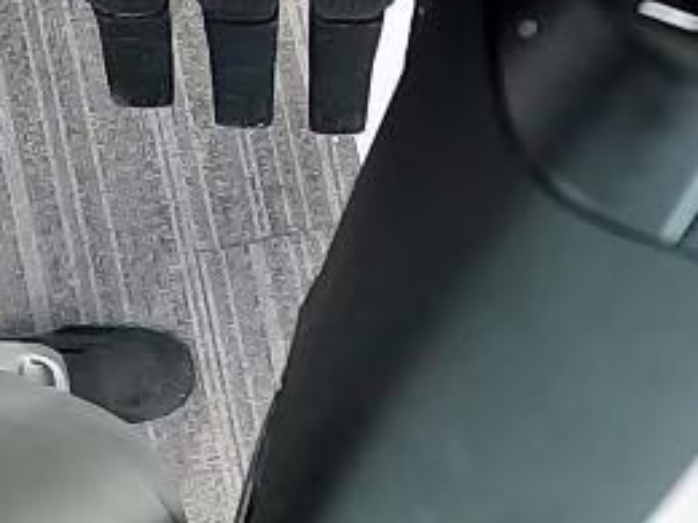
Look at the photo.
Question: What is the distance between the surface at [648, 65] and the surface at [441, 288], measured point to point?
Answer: ~1.8 centimeters

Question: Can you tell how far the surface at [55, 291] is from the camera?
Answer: ~57.1 centimeters

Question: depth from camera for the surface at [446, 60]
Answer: ~4.8 centimeters

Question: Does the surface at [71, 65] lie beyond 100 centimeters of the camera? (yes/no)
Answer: no

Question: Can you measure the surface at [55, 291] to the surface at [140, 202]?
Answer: ~8.8 centimeters

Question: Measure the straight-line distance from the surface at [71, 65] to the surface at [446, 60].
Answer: ~58.4 centimeters

